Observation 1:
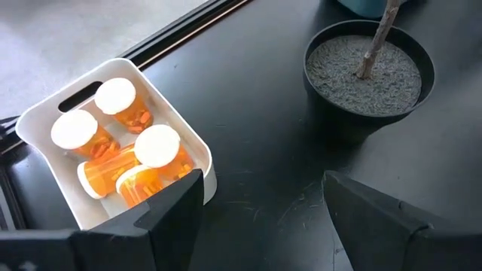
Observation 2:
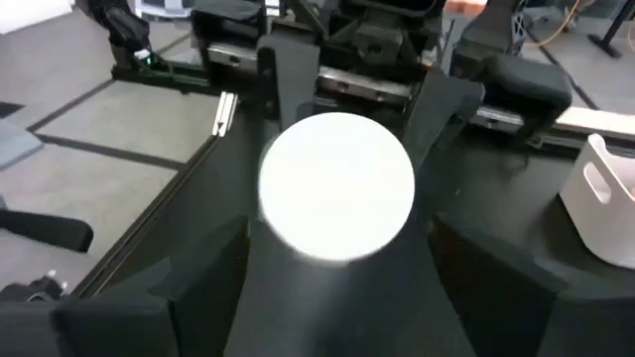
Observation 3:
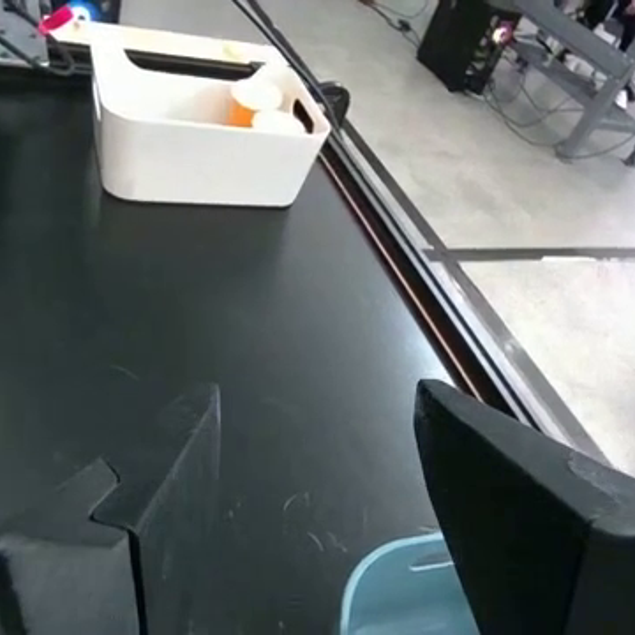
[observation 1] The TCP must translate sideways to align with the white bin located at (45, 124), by 24 centimeters left.
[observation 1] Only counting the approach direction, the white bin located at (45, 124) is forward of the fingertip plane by 17 centimeters.
